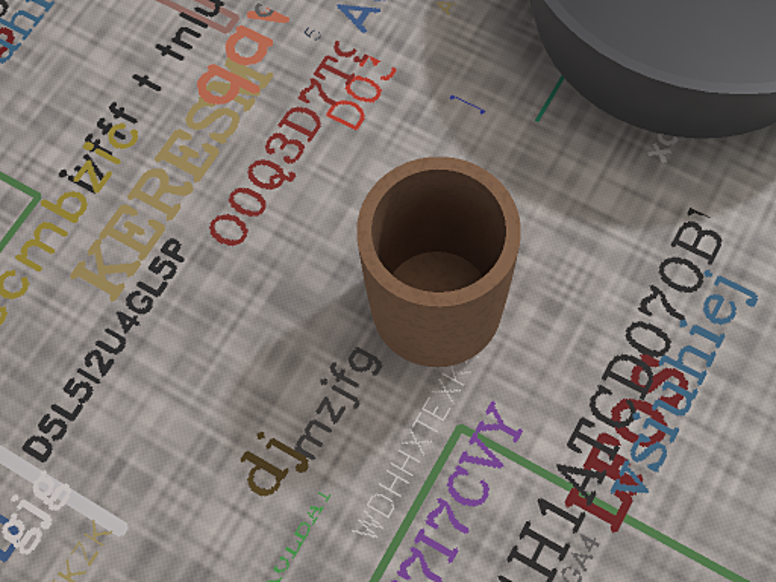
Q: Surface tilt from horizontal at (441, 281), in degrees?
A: 0 degrees.
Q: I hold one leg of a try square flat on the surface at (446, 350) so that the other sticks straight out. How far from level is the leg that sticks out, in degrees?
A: 2 degrees.
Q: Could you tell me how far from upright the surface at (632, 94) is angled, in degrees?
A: 13 degrees.
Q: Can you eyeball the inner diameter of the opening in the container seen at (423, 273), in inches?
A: 1.2 inches.
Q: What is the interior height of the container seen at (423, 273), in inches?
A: 1.9 inches.
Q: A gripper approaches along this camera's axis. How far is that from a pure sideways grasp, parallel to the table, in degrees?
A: 69 degrees.
